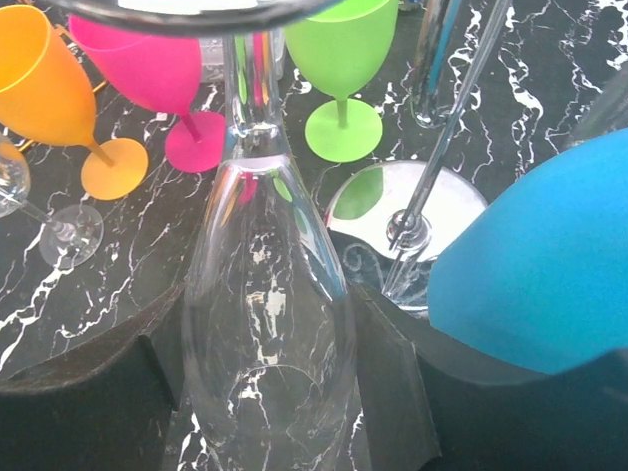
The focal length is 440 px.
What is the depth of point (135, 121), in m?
0.48
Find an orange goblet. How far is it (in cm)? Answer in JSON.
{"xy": [14, 86], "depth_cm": 28.9}
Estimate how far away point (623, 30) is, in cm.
41.9
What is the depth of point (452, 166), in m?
0.39
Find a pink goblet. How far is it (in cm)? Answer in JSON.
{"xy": [149, 65], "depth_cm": 30.3}
